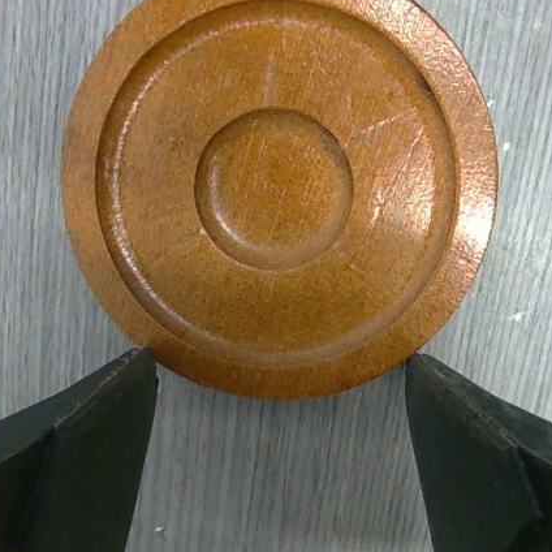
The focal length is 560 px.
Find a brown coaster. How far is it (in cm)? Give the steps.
Pixel: (279, 155)
Edges: (64, 188), (495, 188)
Size in the image = 495 − 64 = 431 px
True size ≈ 10.5 cm
Depth = focal length × true size / size in the image = 560 × 10.5 / 431 = 13.6 cm
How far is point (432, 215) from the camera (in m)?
0.14
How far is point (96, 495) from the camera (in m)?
0.10
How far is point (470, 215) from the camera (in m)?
0.13
